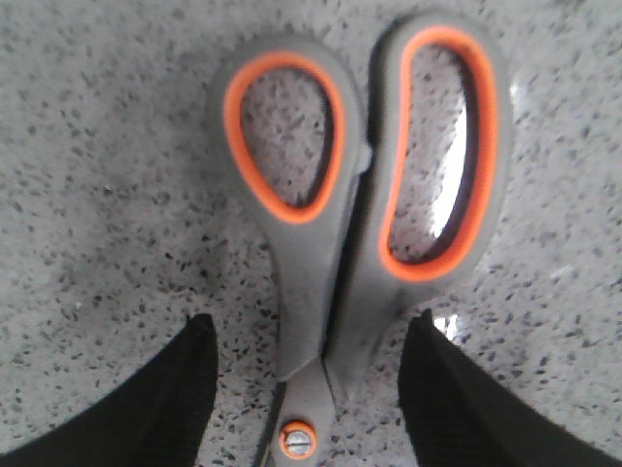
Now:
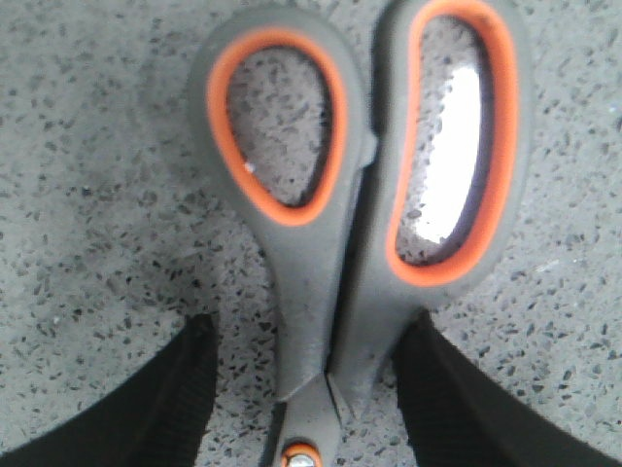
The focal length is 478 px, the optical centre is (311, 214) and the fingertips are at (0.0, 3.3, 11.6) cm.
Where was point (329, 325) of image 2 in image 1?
[326, 313]
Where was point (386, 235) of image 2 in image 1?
[379, 235]
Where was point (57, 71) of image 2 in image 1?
[84, 86]
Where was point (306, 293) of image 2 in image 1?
[306, 283]
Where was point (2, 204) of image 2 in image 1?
[33, 202]
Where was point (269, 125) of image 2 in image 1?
[269, 134]
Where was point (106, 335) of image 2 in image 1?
[122, 319]
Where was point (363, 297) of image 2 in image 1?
[358, 289]
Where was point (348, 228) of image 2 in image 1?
[345, 226]
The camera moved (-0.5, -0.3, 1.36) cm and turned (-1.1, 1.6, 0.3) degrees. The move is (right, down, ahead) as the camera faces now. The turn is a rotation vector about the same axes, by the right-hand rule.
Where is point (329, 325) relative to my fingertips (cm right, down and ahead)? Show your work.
In image 1: (326, 313)
Lens distortion: small
Corrected for the turn = (326, 313) rotated by (1.1, -1.6, -0.3) degrees = (313, 303)
Disparity in y = 303 - 325 = -22 px
Pixels from centre = 303 - 214 = 89 px
Depth = (focal length * move down - pixels from centre * move ahead) / disparity = (478 * (-0.3) - 89 * 1.36) / (-22) = (-143.4 - 121.04) / (-22) = -264.44 / (-22) = 12.0 cm
Right of the camera = (x - centre x) * depth / focal length = (329 - 311) * 12.0 / 478 = 0.5 cm
Down from the camera = (y - centre y) * depth / focal length = (325 - 214) * 12.0 / 478 = 2.8 cm
From the fingertips = (right, down, depth) - fingertips = (0.5, 2.8, 12.0) - (0.0, 3.3, 11.6) = (0.5, -0.5, 0.4) cm
Between the fingers? maybe
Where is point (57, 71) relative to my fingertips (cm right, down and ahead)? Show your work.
In image 1: (84, 86)
Lens distortion: small
Corrected for the turn = (84, 86) rotated by (1.1, -1.6, -0.3) degrees = (65, 76)
Disparity in x = 65 - 57 = 8 px, too small to triangulate
Estimated depth ≈ 11.9 cm
Right of the camera = (x - centre x) * depth / focal length = (57 - 311) * 11.9 / 478 = -6.3 cm
Down from the camera = (y - centre y) * depth / focal length = (71 - 214) * 11.9 / 478 = -3.6 cm
From the fingertips = (right, down, depth) - fingertips = (-6.3, -3.6, 11.9) - (0.0, 3.3, 11.6) = (-6.3, -6.9, 0.3) cm
Between the fingers? no
